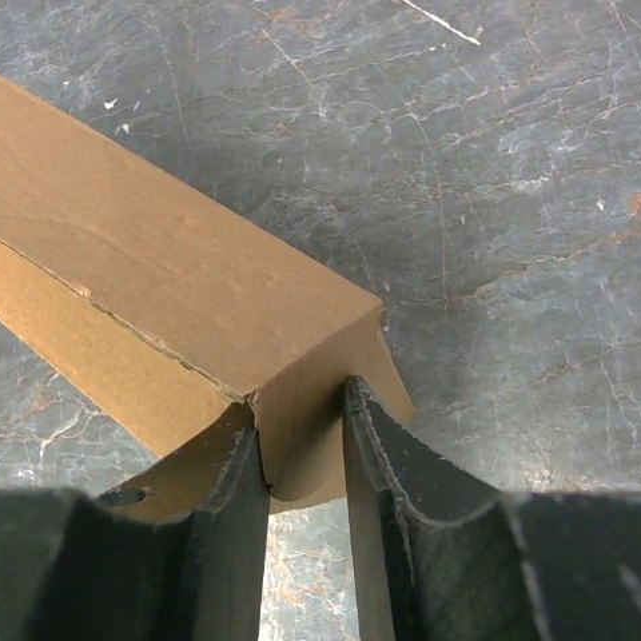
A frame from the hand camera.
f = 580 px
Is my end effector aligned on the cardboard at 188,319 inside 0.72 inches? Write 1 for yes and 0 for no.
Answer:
0
